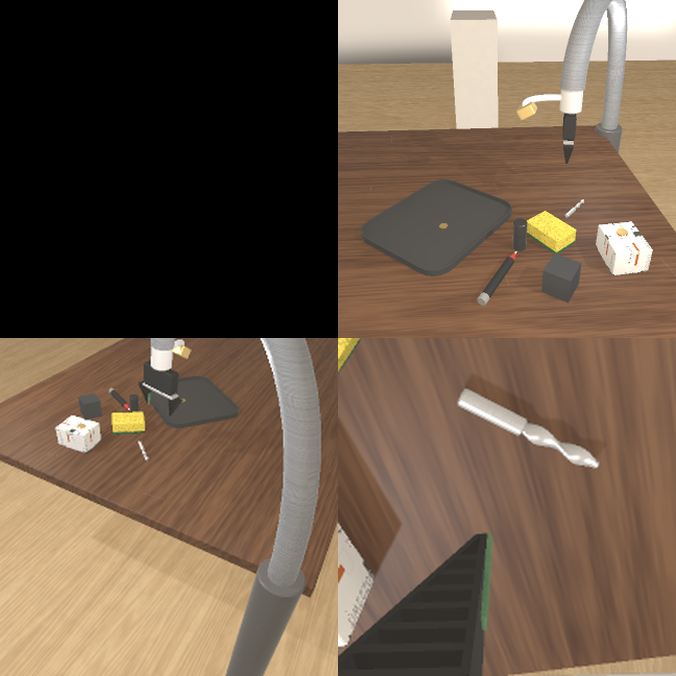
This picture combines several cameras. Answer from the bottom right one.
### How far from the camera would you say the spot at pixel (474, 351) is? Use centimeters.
It's 23.2 cm away.

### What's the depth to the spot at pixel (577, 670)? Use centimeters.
Looks like 156.0 cm.

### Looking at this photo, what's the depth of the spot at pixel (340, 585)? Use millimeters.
Approximately 291 mm.

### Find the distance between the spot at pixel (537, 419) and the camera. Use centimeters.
Approximately 25.2 cm.

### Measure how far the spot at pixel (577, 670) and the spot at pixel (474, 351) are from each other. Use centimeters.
146.9 cm or so.

